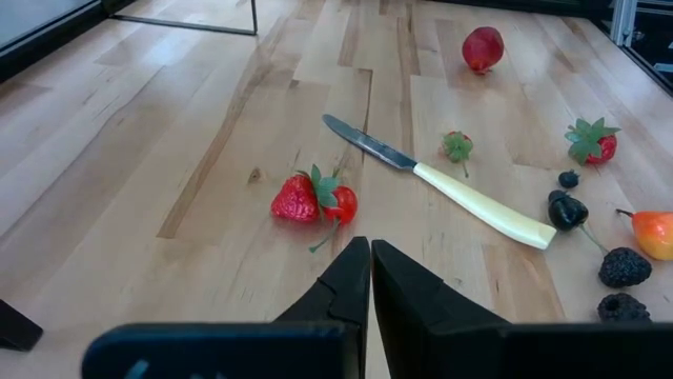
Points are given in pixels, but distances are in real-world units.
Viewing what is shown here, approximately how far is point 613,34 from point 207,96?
0.619 m

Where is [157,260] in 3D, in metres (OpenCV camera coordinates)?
(-0.113, 0.042, 0.211)

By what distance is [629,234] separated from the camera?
0.252 m

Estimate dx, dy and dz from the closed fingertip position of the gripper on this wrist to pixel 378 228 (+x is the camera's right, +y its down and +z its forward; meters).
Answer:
(0.017, 0.006, 0.130)

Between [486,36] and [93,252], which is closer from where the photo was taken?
[93,252]

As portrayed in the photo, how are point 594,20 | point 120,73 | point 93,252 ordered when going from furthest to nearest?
point 594,20, point 120,73, point 93,252

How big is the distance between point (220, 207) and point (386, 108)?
0.193 meters

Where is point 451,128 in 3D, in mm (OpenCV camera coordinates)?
(109, -62, 330)

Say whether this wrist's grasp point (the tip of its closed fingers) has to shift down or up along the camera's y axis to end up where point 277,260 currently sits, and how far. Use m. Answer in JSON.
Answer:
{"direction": "down", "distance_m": 0.024}

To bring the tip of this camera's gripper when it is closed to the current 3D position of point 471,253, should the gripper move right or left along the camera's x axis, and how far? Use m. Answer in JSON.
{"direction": "right", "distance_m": 0.080}

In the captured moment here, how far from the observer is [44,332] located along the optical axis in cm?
17.7

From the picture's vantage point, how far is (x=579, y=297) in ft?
0.699

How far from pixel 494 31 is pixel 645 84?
21.1 cm

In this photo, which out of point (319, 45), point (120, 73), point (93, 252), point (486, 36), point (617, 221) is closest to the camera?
point (93, 252)

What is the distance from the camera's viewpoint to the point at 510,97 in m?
0.380

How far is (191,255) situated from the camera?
21.5 centimetres

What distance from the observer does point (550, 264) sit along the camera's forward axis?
229 millimetres

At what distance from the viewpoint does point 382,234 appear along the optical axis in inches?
9.34

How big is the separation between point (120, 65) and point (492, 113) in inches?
15.87

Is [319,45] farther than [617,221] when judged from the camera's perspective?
Yes

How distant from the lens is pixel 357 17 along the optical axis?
0.512 metres

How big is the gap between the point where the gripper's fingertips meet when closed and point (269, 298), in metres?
0.111

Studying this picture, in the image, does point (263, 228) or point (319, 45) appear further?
point (319, 45)

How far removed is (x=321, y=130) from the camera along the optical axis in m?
0.314

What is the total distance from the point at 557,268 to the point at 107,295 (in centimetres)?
28.2

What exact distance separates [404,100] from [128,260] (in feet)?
0.936

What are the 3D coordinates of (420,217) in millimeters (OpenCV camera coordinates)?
(59, 18, 250)
